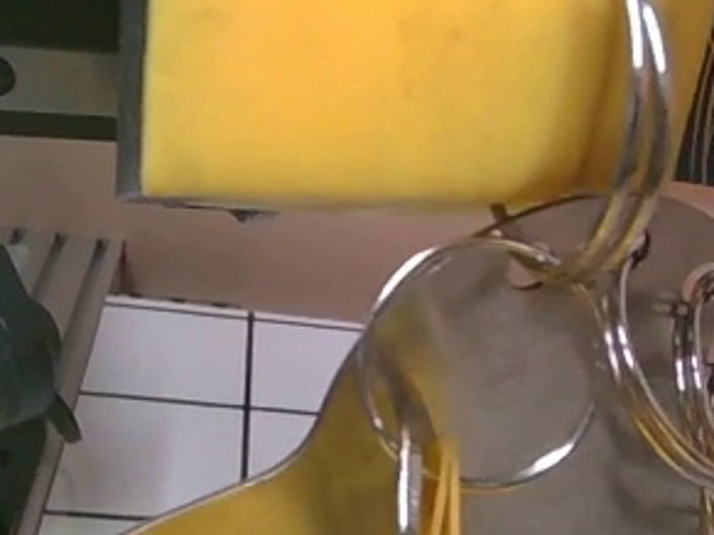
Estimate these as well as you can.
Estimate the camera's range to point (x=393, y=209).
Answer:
7.1 centimetres
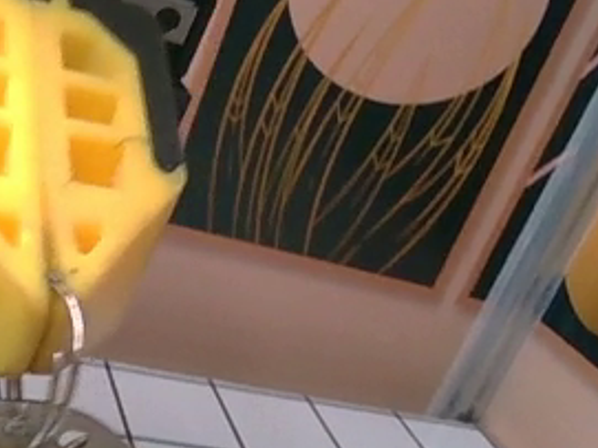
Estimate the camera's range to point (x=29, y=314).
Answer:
11.0 centimetres
